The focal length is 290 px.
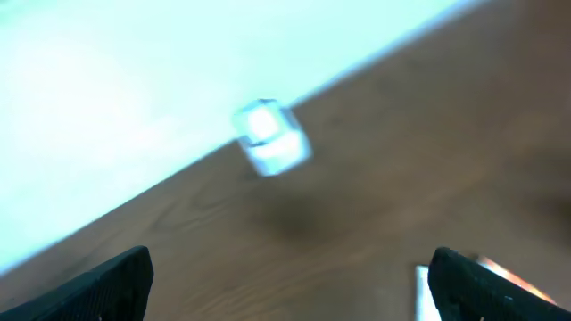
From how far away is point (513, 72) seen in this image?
56.3cm

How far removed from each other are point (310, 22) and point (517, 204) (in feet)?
1.438

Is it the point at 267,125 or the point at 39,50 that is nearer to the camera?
the point at 39,50

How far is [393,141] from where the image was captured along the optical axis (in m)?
0.528

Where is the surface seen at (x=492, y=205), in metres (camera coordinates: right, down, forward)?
(0.304, 0.066, 0.424)

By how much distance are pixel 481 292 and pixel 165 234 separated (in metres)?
0.535

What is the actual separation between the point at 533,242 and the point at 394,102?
32.3 cm

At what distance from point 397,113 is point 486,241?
0.883ft

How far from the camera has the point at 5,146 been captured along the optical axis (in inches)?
16.94

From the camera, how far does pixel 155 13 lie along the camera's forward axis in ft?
1.310

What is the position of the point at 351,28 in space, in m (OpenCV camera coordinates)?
(0.124, -0.260, 0.564)

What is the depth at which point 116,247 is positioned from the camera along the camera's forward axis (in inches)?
20.92

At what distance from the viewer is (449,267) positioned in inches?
3.31

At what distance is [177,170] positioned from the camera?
600 mm

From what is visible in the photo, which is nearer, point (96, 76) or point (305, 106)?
point (96, 76)

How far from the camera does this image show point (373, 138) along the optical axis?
1.774ft

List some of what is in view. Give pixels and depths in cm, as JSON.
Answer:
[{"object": "scanner", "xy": [270, 146], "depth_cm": 49.6}]

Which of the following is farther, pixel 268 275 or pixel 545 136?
pixel 545 136
